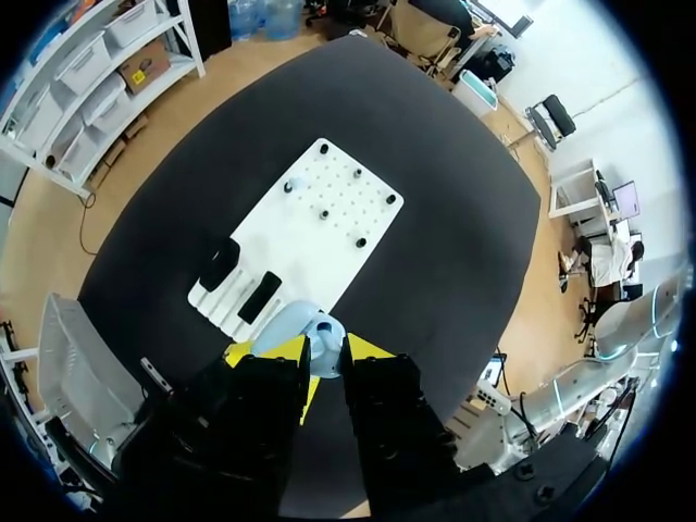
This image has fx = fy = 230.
1. Pixel [283, 246] is how far from the camera? Reply in plain English.
Somewhere near 284 millimetres.
2. From where this photo was taken, how far away is pixel [491, 98]? Reply in plain English.
Close to 1324 millimetres.
3. Measure how far pixel [491, 98] and pixel [420, 408] are from each other. Reply in plain English.
About 2342 millimetres.
4. Is it the case that pixel [420, 408] lies farther from the camera than pixel [306, 294]? (yes/no)
no
5. Now determine: pixel [202, 219] or pixel [299, 117], which is farther from the camera? Reply in plain English.
Pixel [299, 117] sits farther back.
6. What's the depth to pixel [320, 281]? Reply in plain English.
About 288 millimetres from the camera.
